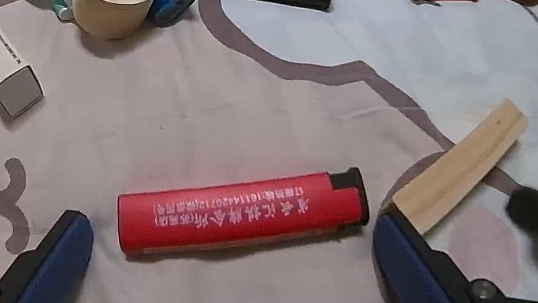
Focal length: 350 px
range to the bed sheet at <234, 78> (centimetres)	14
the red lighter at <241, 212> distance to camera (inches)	4
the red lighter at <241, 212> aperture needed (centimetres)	2
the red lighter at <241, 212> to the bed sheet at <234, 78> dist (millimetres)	61
